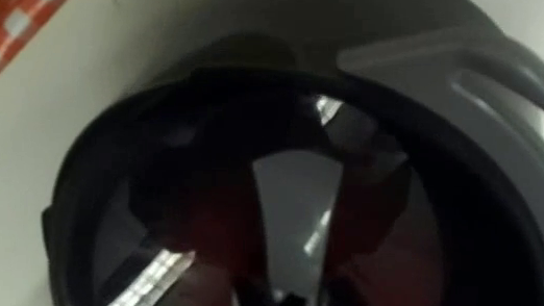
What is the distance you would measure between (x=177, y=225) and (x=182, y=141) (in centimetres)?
2.0

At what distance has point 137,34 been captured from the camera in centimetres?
25.1

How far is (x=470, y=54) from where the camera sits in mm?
159

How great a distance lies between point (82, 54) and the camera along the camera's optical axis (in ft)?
0.835

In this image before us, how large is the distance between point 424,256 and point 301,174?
3.3 cm

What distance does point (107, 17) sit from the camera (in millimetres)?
250

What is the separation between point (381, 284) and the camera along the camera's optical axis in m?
0.176

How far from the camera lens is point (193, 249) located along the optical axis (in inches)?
6.91

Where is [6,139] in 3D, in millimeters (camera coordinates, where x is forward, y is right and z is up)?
(268, -96, 5)

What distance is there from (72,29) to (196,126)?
0.335 ft

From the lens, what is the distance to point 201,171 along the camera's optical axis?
0.173 meters

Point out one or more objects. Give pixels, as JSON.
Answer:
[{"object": "pot", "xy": [344, 9]}, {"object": "dark see-through lid", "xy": [198, 217]}]

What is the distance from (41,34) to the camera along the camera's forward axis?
254 millimetres

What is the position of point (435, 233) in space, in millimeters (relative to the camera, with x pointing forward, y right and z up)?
(176, 35, -18)

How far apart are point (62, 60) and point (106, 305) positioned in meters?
0.109
